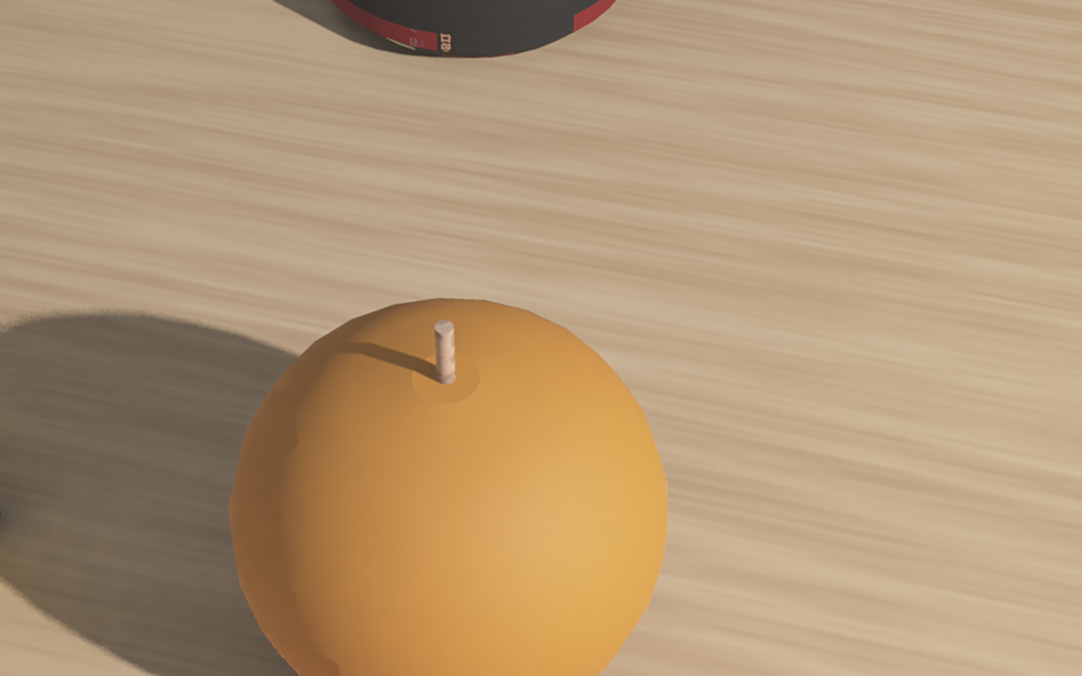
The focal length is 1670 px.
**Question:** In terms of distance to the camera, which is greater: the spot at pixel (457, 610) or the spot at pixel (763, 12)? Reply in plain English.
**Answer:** The spot at pixel (763, 12), it's more distant.

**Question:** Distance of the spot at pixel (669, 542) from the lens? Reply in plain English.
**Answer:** Around 0.284 meters.

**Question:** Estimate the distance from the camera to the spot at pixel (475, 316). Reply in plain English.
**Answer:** That's 0.240 meters.

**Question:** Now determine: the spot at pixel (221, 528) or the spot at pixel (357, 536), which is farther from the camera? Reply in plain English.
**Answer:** Probably the spot at pixel (221, 528).

